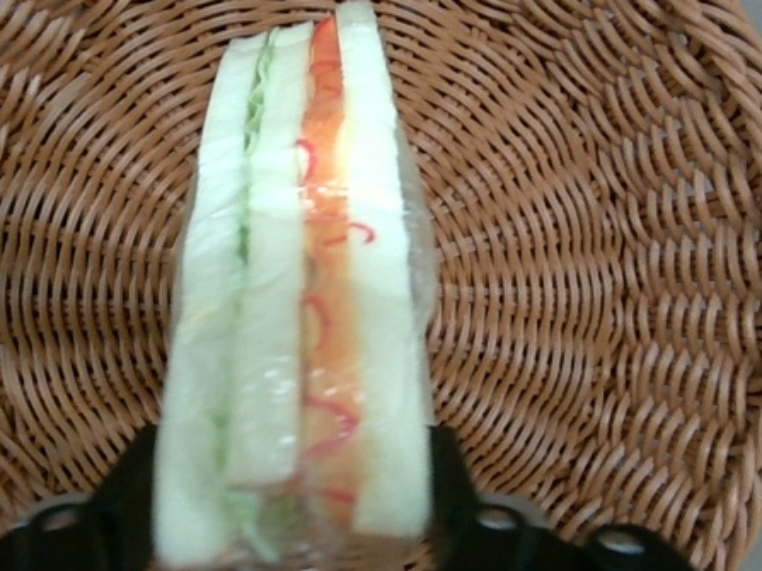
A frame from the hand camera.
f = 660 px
The plastic-wrapped sandwich is where the basket seen at 7,80 needs to go. Does it have to move closer to the camera or farther from the camera?
Closer

In the frame, which way do you look from the basket seen at 7,80 to find the plastic-wrapped sandwich: down or up?
Down

Relative to the gripper, is the basket seen at 7,80 on the left side? Yes or no?
Yes

The plastic-wrapped sandwich stays put; if you carried the basket seen at 7,80 there, would you move it right or left across the image?
Right

